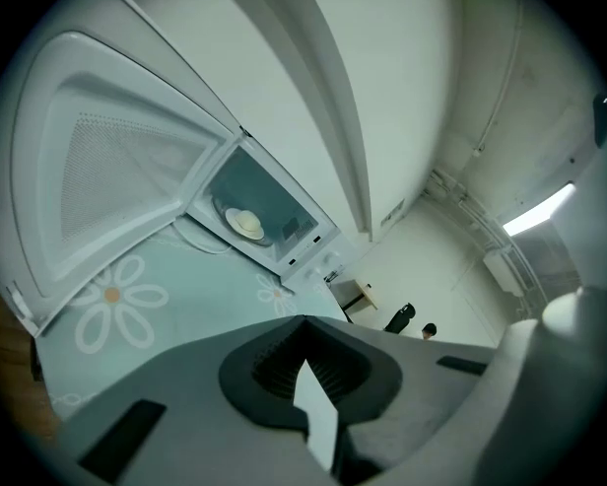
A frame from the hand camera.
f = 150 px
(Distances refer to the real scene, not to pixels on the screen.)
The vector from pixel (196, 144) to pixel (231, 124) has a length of 2.6 inches.
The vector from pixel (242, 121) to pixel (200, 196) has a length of 16.6 inches.
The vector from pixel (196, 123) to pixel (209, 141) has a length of 3.0 inches.
